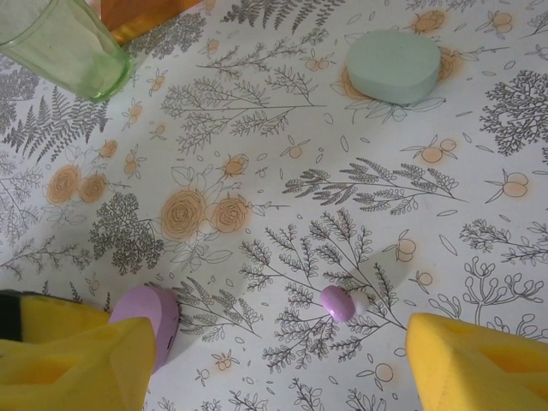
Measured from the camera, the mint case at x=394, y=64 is 0.208 metres away.
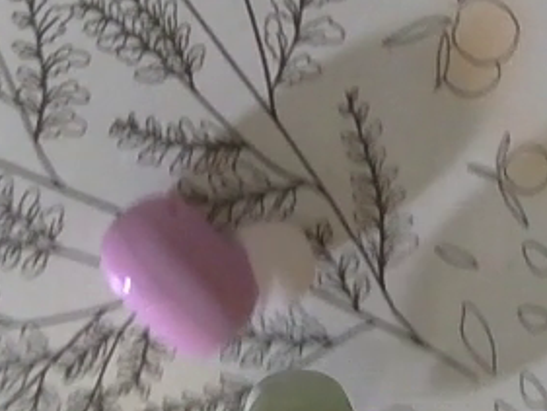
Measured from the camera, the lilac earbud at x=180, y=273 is 0.091 metres away.
